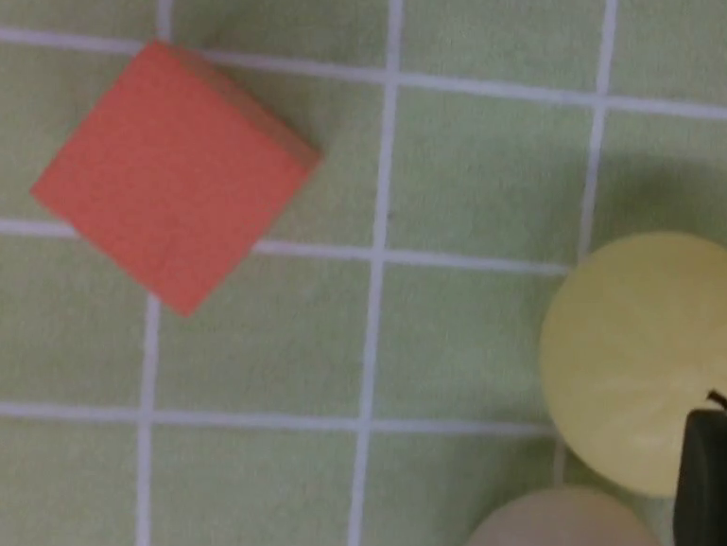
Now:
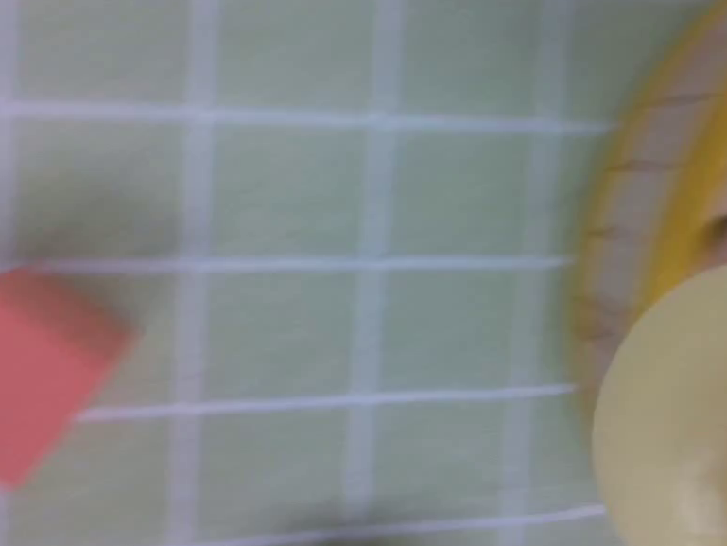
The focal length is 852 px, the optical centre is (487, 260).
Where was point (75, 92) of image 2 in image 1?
out of view
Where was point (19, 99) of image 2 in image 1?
out of view
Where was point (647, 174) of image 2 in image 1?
out of view
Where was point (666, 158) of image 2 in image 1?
out of view
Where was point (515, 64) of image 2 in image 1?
out of view
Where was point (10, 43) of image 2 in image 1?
out of view
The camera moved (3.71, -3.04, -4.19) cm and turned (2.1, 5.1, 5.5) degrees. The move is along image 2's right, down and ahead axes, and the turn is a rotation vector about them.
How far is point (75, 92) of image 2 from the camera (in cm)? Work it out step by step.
In image 1: out of view, so can't triangulate
Depth ≈ 21.8 cm
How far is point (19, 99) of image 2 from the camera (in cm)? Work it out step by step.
In image 1: out of view, so can't triangulate
Depth ≈ 21.6 cm
